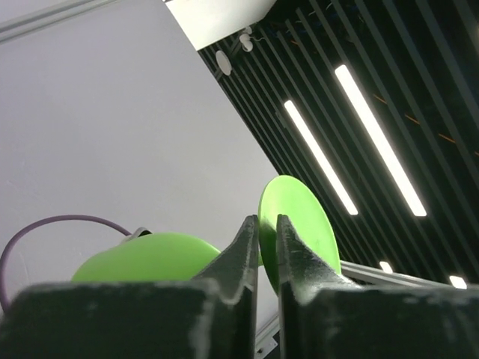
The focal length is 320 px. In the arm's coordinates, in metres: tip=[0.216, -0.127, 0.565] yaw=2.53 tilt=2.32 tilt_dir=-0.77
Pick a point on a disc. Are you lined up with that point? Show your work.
Disc: pixel (289, 198)
Going straight down, the gripper lands at: (271, 220)
Error right in the image ≈ -0.005 m, ignoring height (the point only appears right of the landing spot because of the viewpoint)
Error up in the image ≈ 0.003 m
Image right, in the arm's axes = (cos(yaw), sin(yaw)) = (cos(2.53), sin(2.53)) = (-0.819, 0.574)
Image up, in the arm's axes = (-sin(yaw), cos(yaw)) = (-0.574, -0.819)
Move = error right × image right + error up × image up = -0.005 × (-0.819, 0.574) + 0.003 × (-0.574, -0.819) = (0.002, -0.005) m
Target = tip + move = (0.216, -0.127) + (0.002, -0.005) = (0.218, -0.132) m
Distance to move = √(0.002² + (-0.005)²) = 0.005 m
Lined up (within 0.02 m)? 0.005 < 0.02, so yes
